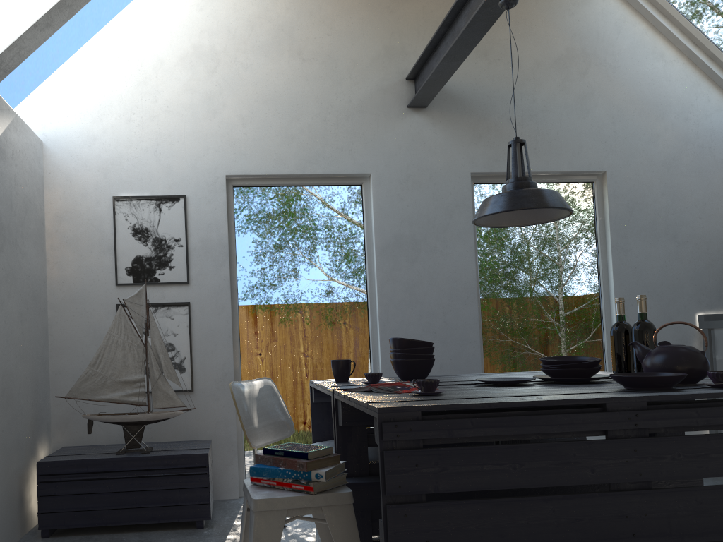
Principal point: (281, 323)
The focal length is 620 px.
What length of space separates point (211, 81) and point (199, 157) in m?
0.52

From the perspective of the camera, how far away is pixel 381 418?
1.77 m

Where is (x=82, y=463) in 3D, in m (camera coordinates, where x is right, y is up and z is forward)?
(-1.10, -0.75, 3.32)

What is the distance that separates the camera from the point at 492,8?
2989mm

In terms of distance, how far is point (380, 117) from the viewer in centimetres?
420

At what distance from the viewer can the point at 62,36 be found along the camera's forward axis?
37.6 ft

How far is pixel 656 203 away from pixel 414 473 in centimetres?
366

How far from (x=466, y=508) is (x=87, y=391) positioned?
2.41 meters

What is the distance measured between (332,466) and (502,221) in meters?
1.60

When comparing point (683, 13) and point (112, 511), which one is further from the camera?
point (683, 13)

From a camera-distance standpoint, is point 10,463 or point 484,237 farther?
point 484,237

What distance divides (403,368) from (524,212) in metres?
0.95

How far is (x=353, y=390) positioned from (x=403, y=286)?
1.87m

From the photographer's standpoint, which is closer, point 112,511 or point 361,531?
point 361,531

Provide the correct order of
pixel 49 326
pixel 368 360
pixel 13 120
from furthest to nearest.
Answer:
pixel 368 360 > pixel 49 326 > pixel 13 120

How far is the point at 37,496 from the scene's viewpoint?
130 inches

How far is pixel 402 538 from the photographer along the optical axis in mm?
1750

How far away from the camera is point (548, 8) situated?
434 cm

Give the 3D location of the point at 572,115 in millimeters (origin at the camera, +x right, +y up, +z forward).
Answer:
(2023, 1458, 4320)

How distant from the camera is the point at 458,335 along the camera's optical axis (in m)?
4.19

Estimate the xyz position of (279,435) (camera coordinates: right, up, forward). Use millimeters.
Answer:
(-33, -581, 3201)

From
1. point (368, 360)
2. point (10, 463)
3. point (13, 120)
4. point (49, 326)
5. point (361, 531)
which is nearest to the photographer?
point (361, 531)

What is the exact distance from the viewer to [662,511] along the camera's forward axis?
5.97 feet
